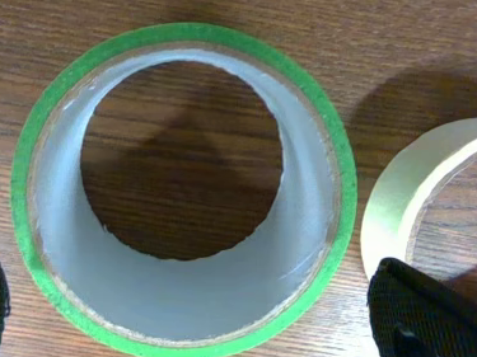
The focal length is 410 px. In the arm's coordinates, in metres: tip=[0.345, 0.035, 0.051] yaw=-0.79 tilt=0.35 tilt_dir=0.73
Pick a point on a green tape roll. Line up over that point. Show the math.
Green tape roll: pixel (171, 310)
Going straight down, the gripper lands at: (191, 207)
Gap right in the image ≈ -0.006 m
Gap up in the image ≈ -0.022 m
Image right, in the arm's axes = (cos(yaw), sin(yaw)) = (cos(-0.79), sin(-0.79)) = (0.704, -0.710)
Image up, in the arm's axes = (-sin(yaw), cos(yaw)) = (0.710, 0.704)
Move = gap right · image right + gap up · image up = -0.006 · (0.704, -0.710) + (-0.022) · (0.710, 0.704) = (-0.020, -0.011) m
Goal = tip + move = (0.345, 0.035) + (-0.020, -0.011) = (0.325, 0.024) m
Distance to move = √((-0.020)² + (-0.011)²) = 0.023 m
Lined up already (within 0.02 m)? 0.023 ≥ 0.02, so no
